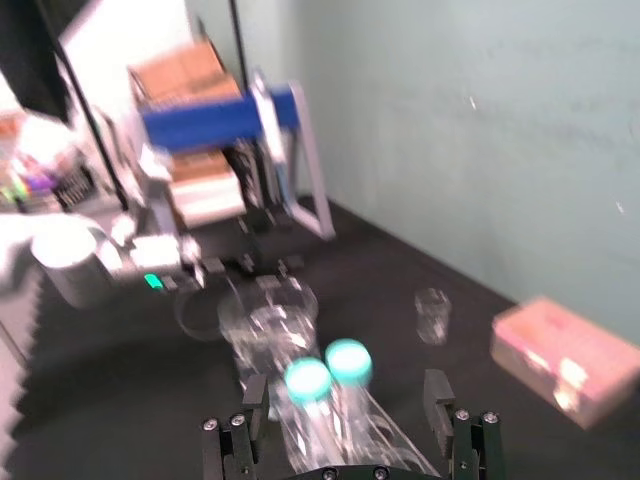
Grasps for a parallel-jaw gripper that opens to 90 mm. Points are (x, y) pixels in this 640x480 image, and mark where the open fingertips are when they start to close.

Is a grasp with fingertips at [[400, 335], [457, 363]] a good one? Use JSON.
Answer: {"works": false, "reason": "misses"}

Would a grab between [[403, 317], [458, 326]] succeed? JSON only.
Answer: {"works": true}

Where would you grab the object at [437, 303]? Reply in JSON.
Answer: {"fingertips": [[406, 317], [456, 322]]}

